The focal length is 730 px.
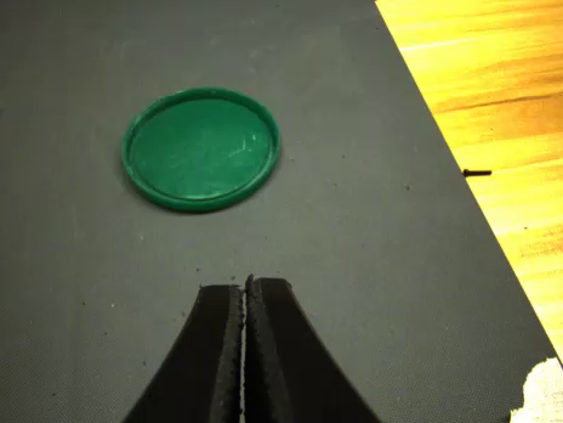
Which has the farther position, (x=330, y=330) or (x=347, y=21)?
(x=347, y=21)

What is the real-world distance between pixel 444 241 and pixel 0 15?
0.943 feet

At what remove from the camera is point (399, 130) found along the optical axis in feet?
1.19

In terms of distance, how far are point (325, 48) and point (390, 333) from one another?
17.6 cm

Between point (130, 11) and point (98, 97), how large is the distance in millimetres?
72

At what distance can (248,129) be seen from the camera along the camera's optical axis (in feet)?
1.18

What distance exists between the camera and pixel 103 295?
0.31 meters

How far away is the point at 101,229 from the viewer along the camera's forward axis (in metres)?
0.33

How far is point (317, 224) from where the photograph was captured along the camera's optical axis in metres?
0.33

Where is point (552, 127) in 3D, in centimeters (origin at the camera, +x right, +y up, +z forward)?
(12.8, 4.0, 36.1)

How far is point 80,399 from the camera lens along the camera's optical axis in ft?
0.91

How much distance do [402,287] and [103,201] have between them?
0.14m

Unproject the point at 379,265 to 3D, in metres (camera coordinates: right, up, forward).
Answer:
(0.041, -0.023, 0.313)

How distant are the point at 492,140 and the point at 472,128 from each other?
0.01 m

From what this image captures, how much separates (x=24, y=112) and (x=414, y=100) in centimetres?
19.8

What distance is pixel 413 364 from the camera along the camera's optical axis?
11.18 inches

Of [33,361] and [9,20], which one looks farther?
[9,20]

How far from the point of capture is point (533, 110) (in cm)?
36.8

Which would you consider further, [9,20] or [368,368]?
[9,20]

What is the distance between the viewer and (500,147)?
1.162 ft

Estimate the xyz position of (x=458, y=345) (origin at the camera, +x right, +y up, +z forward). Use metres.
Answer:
(0.068, -0.052, 0.288)
